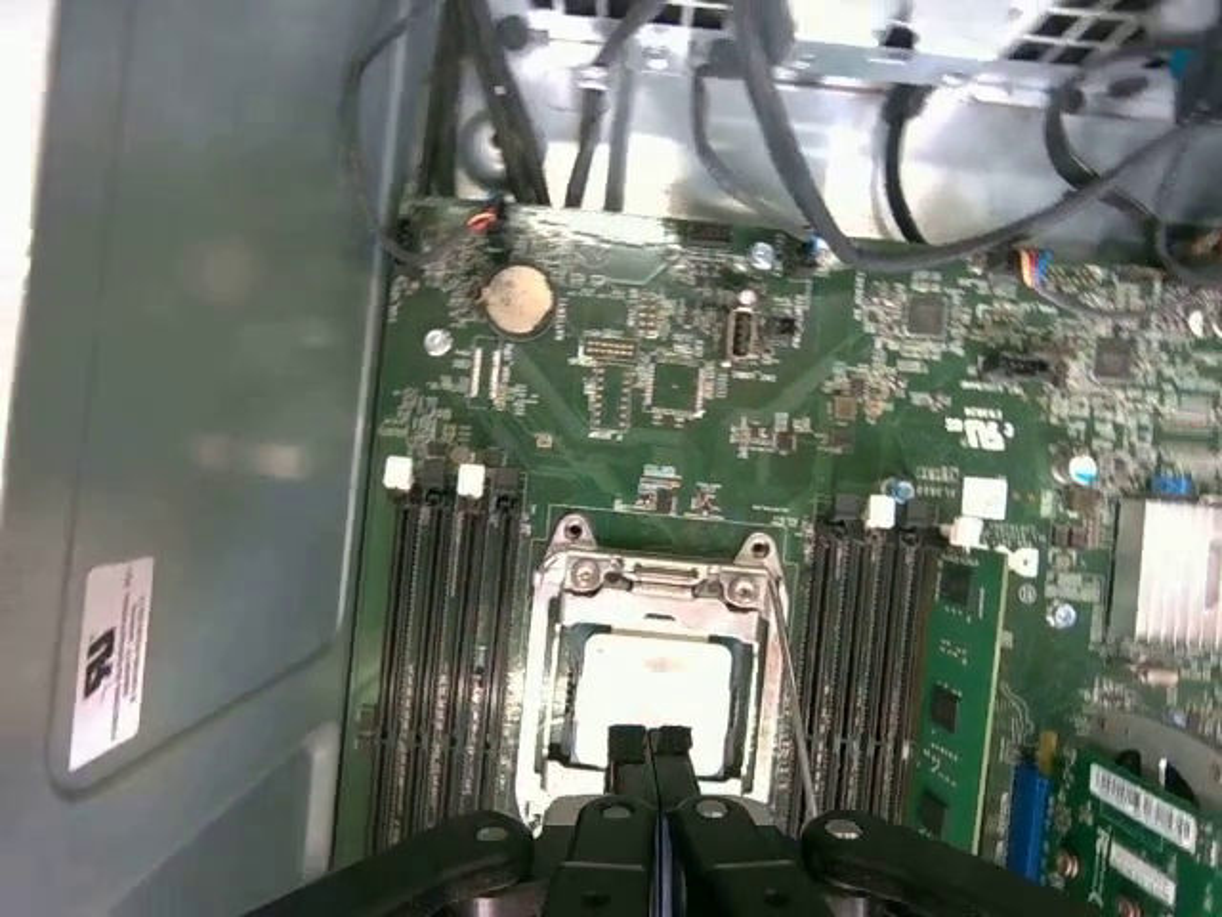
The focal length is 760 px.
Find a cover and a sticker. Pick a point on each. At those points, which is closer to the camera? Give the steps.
Cover: pixel (653, 579), depth ≈ 22.1 cm
Sticker: pixel (113, 660), depth ≈ 11.6 cm
Comparison: 11.6 < 22.1
Closer: sticker
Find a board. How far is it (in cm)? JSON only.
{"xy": [669, 392], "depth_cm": 22.7}
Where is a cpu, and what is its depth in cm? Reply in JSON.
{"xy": [659, 694], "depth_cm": 21.7}
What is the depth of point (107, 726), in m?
0.12
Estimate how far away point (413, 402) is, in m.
0.23
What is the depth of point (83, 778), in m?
0.11
